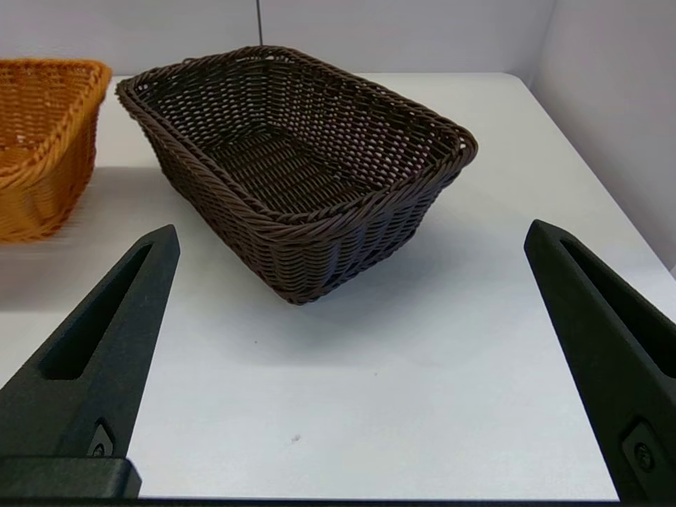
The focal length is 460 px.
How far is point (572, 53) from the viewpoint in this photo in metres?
0.56

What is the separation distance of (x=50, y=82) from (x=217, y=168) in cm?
25.1

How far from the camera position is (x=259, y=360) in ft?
0.96

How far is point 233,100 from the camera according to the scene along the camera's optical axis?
0.47 m

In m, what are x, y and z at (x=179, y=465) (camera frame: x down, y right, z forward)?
(0.116, -0.087, 0.240)

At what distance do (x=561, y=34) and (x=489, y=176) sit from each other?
277 mm

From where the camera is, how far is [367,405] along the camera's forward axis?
0.27m

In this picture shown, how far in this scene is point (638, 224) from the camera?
44.4 centimetres

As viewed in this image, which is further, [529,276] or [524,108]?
[524,108]

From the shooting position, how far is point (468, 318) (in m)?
0.32

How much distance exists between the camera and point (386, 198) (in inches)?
11.26

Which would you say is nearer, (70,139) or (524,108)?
(70,139)

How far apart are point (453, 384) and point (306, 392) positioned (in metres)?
0.09

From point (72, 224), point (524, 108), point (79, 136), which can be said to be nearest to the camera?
point (79, 136)

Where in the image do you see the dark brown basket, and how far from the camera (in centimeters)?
(295, 162), 45.6 centimeters

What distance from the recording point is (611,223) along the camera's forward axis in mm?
402

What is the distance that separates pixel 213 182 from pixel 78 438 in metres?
0.24

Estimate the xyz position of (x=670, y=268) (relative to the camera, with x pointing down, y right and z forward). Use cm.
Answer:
(1.3, 28.4, 40.5)
